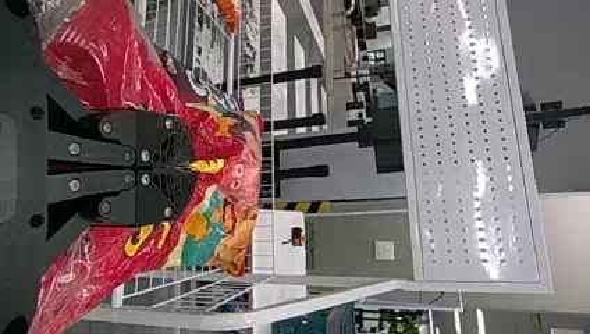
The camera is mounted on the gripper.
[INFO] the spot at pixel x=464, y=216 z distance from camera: 1.6 feet
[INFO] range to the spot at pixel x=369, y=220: 6.9 feet
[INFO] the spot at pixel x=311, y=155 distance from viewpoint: 7.3 feet
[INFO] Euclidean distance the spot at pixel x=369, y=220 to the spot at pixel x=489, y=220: 5.5 feet
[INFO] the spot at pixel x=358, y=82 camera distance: 28.6 feet
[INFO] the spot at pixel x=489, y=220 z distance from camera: 1.5 feet
